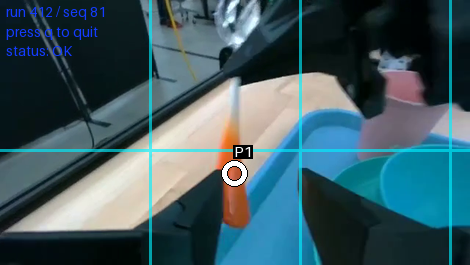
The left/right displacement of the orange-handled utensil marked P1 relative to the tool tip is 11 mm to the left.
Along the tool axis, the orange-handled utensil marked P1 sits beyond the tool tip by 14 mm.
